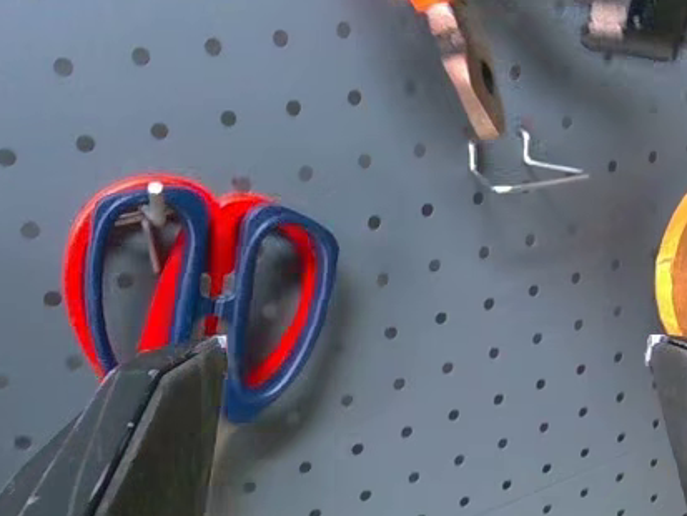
[request] delta depth the point at (549, 508) vs the point at (240, 117)? Report lengths in centimeters. Format: JSON
[reply] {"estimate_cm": 9.4}
[request] How far is the point at (363, 147) from me, looking through this camera? Report lengths in centimeters. Format: JSON
[reply] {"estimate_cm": 25.3}
[request] Identify the one closer to the camera: the point at (461, 385) or the point at (187, 493). Format: JSON
[reply] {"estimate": "point at (187, 493)"}
[request] What's the distance from my viewpoint to the point at (496, 293)? Report lengths in centimeters. Format: JSON
[reply] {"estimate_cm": 28.8}
[request] How far from the point at (496, 293) is the point at (187, 493)? Report lengths in centimeters. Format: JSON
[reply] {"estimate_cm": 22.2}
[request] The point at (240, 117) to the point at (461, 385), how far? Report lengths in centimeters. Format: JSON
[reply] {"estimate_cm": 15.0}
